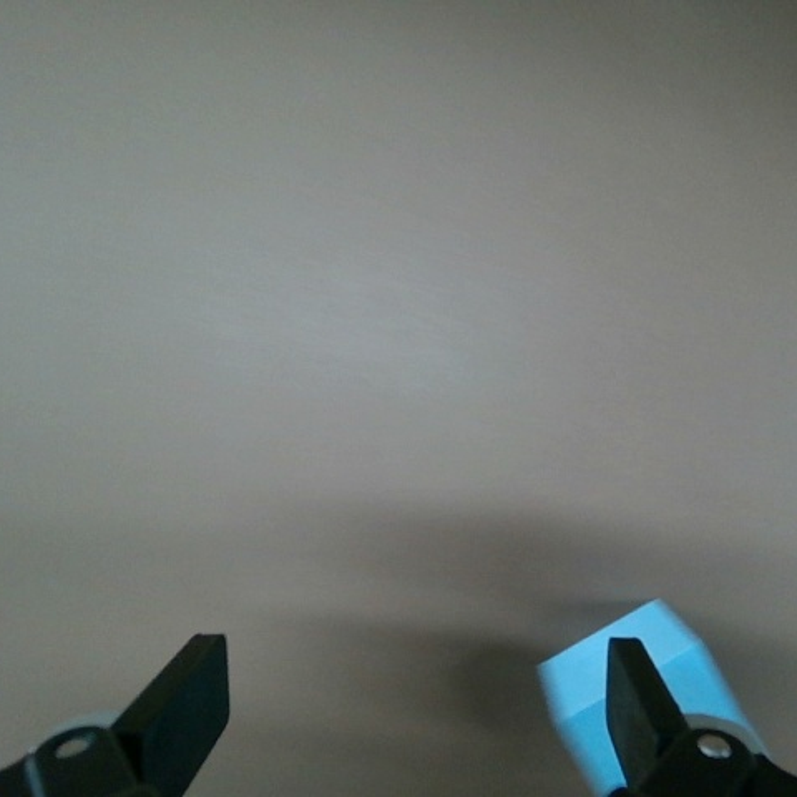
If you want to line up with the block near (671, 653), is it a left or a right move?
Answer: right
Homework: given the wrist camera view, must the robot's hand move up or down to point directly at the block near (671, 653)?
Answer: down
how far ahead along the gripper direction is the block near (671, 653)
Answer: roughly 10.7 centimetres
